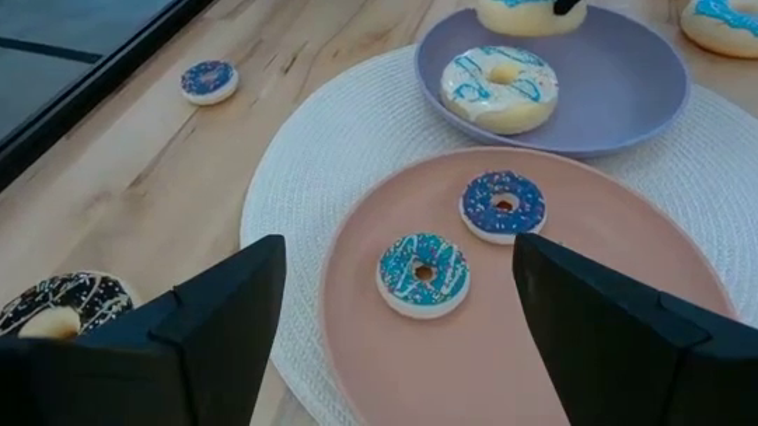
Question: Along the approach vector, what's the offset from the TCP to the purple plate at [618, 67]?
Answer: 279 mm

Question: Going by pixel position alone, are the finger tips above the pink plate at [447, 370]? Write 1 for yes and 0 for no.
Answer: 1

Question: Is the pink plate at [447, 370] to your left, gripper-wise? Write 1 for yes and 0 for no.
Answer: 0

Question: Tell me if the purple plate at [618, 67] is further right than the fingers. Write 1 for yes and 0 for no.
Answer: 1

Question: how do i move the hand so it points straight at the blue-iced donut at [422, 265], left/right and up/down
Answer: 21 mm to the right, 70 mm down

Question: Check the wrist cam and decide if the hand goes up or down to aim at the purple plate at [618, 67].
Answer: up

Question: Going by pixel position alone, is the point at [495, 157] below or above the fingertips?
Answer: above

